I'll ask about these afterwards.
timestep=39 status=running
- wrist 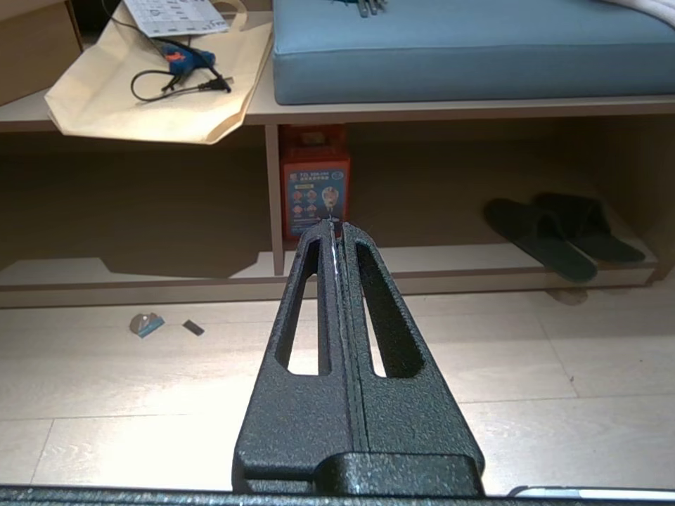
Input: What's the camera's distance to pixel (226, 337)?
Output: 89.7 cm
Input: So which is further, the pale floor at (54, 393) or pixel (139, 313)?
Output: pixel (139, 313)
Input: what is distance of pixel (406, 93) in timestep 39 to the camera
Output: 71.7 cm
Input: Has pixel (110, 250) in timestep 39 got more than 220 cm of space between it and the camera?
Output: no
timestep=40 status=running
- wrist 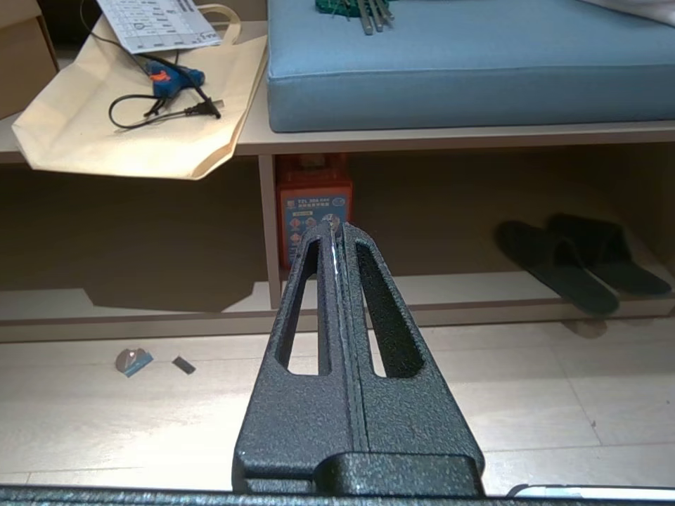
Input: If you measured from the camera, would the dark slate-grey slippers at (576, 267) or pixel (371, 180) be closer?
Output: the dark slate-grey slippers at (576, 267)
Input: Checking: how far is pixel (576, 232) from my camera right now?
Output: 102.3 cm
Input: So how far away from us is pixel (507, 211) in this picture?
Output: 109.6 cm
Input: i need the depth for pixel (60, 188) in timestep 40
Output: 108.6 cm
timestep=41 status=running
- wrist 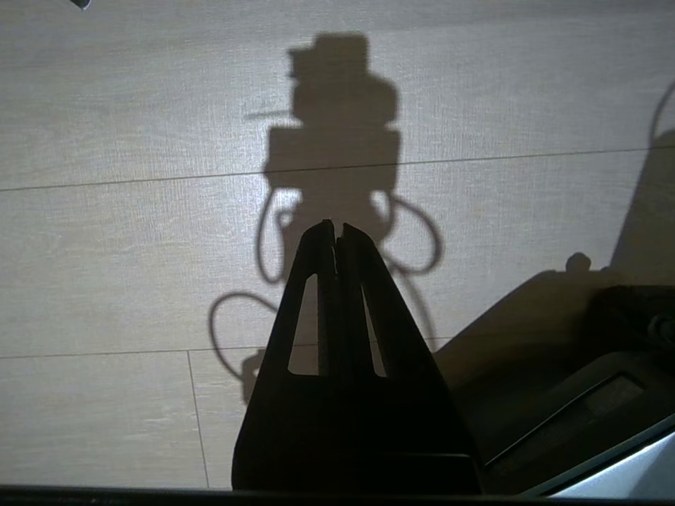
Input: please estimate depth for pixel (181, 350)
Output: 51.9 cm
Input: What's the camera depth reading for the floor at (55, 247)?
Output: 47.9 cm
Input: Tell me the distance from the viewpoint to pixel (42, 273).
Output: 48.6 cm
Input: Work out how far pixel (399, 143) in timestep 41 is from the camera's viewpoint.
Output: 47.3 cm
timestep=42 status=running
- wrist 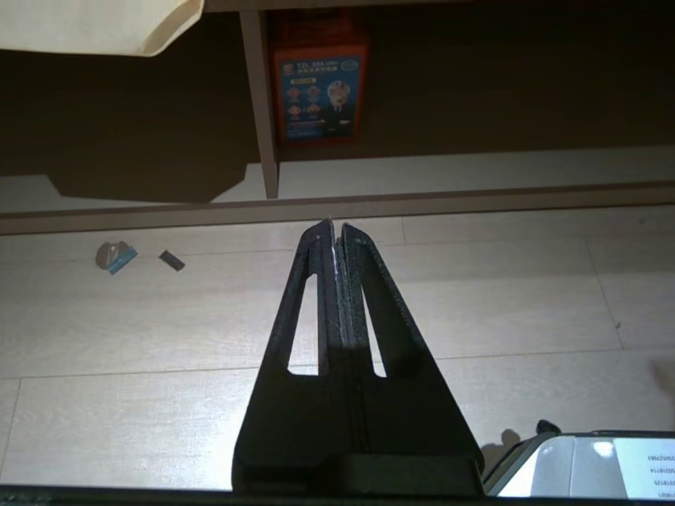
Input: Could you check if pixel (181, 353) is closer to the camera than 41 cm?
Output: no
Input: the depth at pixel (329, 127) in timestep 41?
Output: 46.4 cm
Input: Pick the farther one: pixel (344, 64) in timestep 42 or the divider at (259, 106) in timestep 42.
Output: pixel (344, 64) in timestep 42
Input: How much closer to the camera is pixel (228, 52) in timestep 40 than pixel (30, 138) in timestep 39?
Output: 32.9 cm
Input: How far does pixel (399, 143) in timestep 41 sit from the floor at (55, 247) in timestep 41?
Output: 38.8 cm
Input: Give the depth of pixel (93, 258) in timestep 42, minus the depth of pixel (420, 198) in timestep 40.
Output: -37.0 cm
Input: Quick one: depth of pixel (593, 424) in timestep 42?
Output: 68.9 cm
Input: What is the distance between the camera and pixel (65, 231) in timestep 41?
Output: 47.5 cm
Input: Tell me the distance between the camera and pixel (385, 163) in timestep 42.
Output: 77.5 cm
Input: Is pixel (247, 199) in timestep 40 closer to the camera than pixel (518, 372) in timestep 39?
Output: no
